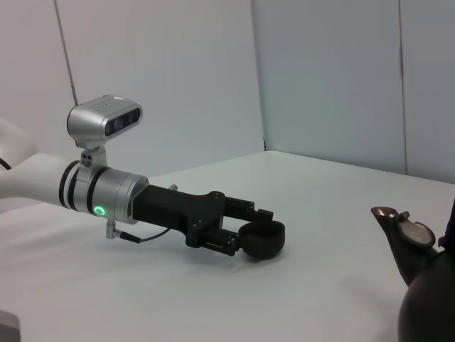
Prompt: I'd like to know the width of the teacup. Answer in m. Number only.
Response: 0.050

